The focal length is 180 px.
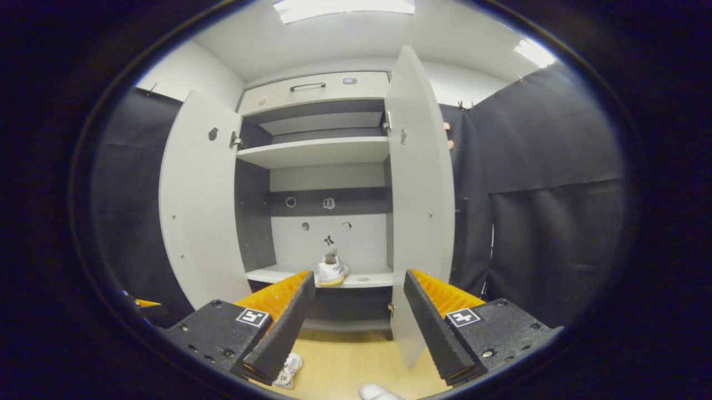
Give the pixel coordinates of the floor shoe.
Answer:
[288,369]

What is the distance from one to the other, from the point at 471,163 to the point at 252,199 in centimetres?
122.9

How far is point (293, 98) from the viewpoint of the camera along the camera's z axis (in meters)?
0.441

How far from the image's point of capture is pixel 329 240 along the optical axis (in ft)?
2.426

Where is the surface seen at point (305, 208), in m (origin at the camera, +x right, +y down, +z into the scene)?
(-0.222, 0.021, 0.743)

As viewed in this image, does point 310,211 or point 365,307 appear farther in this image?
point 310,211

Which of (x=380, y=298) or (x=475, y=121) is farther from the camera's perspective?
(x=475, y=121)

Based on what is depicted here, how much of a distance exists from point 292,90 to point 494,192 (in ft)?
4.036

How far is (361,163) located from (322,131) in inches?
9.55

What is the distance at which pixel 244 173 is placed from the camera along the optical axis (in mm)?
525

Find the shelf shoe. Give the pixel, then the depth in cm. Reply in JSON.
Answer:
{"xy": [332, 270], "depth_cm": 45.5}

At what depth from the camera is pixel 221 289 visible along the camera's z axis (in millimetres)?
319

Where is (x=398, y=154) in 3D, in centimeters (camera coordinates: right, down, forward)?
(9.4, -12.9, 38.1)

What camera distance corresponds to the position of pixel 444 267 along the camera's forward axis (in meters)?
0.196

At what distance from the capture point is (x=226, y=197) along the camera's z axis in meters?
0.420

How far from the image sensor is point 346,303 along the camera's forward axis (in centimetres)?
62.0

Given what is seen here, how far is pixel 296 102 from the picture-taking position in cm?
44.3

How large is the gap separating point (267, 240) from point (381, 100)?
735 millimetres

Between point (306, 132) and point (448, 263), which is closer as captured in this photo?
point (448, 263)
